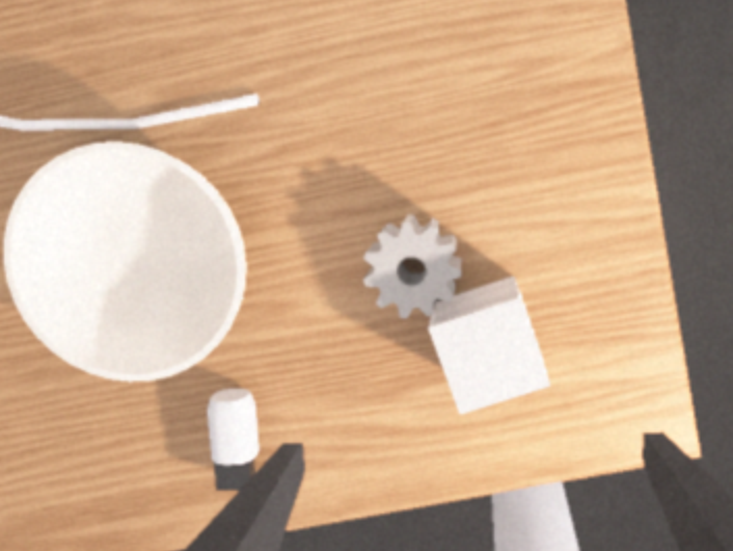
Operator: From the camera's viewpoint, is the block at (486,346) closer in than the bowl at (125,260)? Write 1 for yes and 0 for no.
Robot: 1
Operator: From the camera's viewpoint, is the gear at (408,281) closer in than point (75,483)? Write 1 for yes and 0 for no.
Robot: 1
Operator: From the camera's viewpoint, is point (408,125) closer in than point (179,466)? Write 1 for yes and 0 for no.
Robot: 1
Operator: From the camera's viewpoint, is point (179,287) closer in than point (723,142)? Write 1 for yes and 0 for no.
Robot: 1
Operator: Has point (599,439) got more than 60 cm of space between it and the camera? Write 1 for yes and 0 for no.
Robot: 0
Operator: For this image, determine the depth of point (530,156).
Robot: 30.0 cm.
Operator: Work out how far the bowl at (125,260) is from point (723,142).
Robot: 112.4 cm.
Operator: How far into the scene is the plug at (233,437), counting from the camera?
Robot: 33.3 cm.
